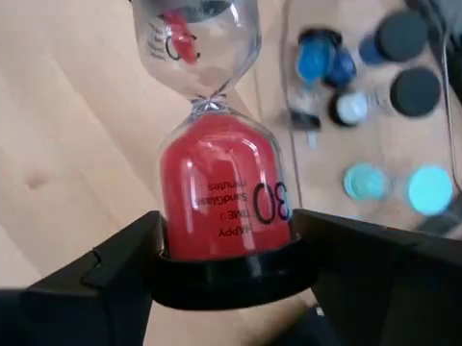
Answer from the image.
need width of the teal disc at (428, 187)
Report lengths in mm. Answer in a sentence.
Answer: The span of the teal disc at (428, 187) from edge to edge is 42 mm.
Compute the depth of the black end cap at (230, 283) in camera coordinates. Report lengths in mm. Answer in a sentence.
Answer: Looking through the camera, the black end cap at (230, 283) is about 74 mm away.
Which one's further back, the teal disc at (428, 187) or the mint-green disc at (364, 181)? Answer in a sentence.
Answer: When the teal disc at (428, 187) and the mint-green disc at (364, 181) are compared by camera distance, the farther is the mint-green disc.
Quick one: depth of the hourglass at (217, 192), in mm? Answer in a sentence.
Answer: Relative to the camera, the hourglass at (217, 192) sits at a depth of 79 mm.
